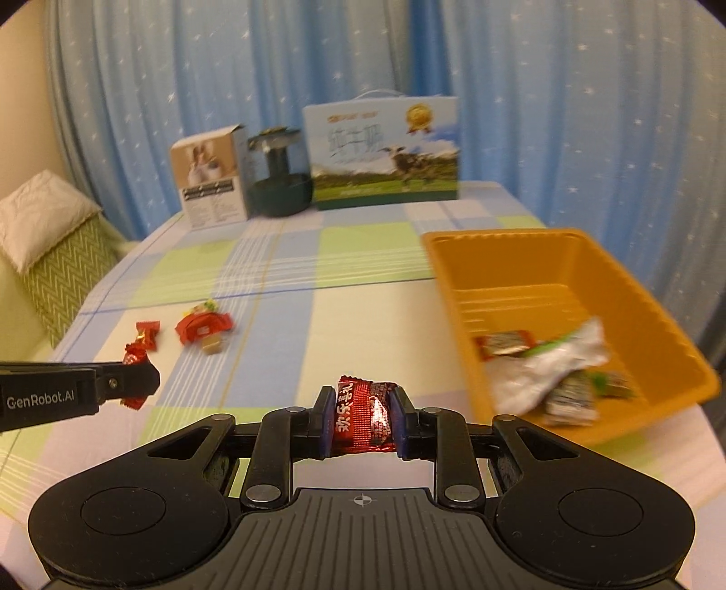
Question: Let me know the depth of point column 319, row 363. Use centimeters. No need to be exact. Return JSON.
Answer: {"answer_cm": 32}

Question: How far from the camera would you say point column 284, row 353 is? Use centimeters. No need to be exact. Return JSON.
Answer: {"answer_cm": 33}

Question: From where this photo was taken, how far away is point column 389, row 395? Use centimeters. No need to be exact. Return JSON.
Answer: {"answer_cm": 13}

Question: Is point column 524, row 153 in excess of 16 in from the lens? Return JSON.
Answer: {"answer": true}

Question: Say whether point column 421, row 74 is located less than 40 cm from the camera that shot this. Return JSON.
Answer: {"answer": false}

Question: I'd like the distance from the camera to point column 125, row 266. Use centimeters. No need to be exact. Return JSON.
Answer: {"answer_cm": 54}

